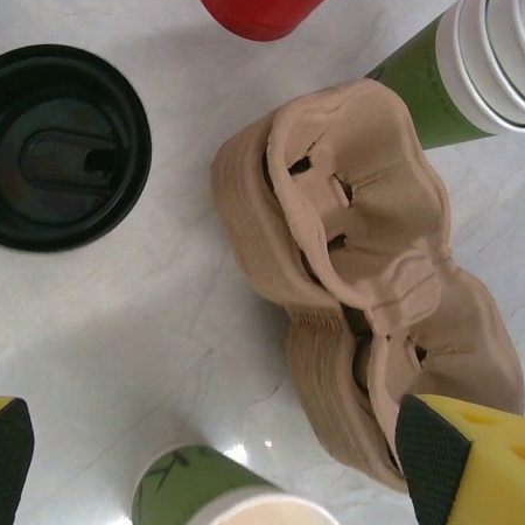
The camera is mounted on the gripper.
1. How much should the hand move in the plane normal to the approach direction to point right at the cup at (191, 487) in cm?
Left 0.9 cm, then down 11.8 cm.
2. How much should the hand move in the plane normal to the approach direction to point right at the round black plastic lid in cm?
Left 7.7 cm, then up 2.3 cm.
